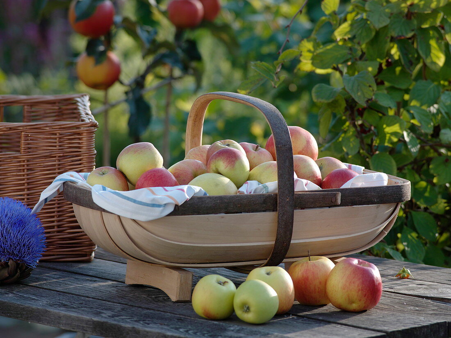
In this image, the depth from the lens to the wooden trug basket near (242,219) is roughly 109.9 cm.
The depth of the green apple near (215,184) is 113.1 cm.
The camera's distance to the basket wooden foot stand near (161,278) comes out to 118.5 cm.
